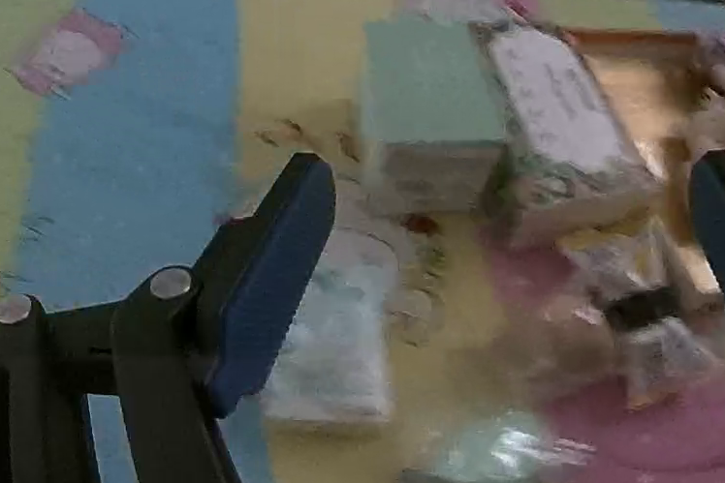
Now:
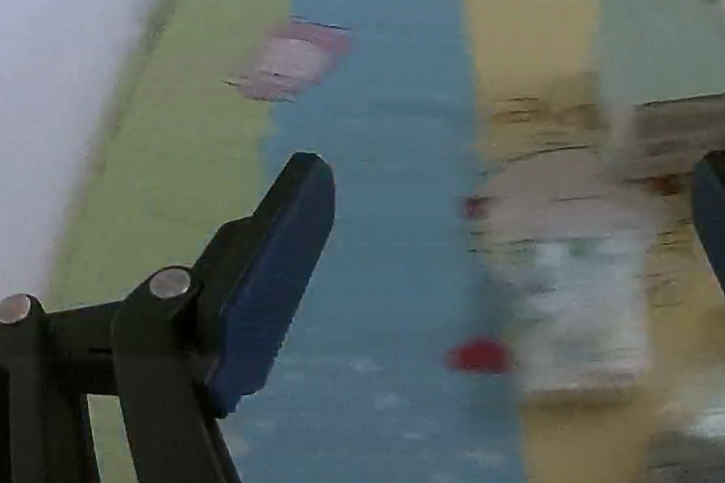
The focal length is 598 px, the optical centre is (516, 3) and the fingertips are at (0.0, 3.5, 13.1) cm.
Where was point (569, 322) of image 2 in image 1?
[311, 353]
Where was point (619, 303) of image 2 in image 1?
[362, 338]
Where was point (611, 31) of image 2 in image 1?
[377, 63]
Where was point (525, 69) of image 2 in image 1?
[290, 91]
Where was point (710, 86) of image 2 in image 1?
[466, 131]
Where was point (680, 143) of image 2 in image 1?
[427, 185]
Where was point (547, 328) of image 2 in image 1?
[291, 357]
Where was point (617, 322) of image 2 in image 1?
[360, 357]
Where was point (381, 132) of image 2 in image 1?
[145, 140]
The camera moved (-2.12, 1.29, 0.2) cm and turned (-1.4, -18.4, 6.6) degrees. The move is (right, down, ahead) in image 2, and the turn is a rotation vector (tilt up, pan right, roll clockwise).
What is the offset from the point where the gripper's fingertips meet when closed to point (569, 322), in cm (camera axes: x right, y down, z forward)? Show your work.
Same point in image 1: (311, 353)
Lens distortion: too large to triangulate
Depth ~ 22.6 cm
Right of the camera ~ 2.2 cm
Down from the camera ~ 13.5 cm
From the fingertips = (right, down, depth) - fingertips = (2.2, 13.5, 22.6) - (0.0, 3.5, 13.1) = (2.2, 10.0, 9.5) cm
If I closed now, would that point be between the fingertips? no
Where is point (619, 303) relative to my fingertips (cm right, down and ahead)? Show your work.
Same point in image 1: (362, 338)
Lens distortion: too large to triangulate
Depth ~ 23.4 cm
Right of the camera ~ 4.5 cm
Down from the camera ~ 13.1 cm
From the fingertips = (right, down, depth) - fingertips = (4.5, 13.1, 23.4) - (0.0, 3.5, 13.1) = (4.5, 9.6, 10.3) cm
If I closed now, would that point be between the fingertips? no
